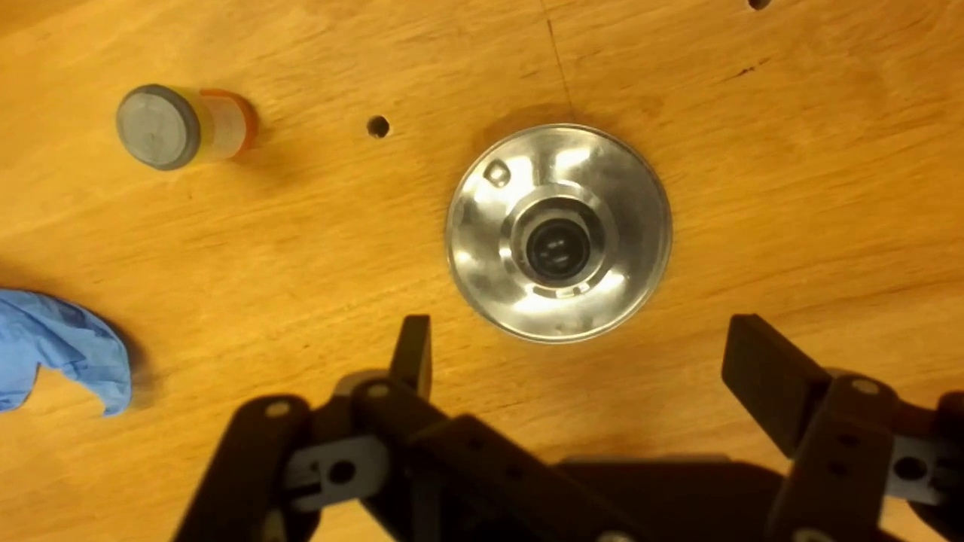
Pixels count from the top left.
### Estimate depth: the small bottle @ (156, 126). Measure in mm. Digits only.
188

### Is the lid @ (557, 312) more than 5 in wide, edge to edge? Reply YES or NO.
NO.

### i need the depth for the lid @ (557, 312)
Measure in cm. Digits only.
24

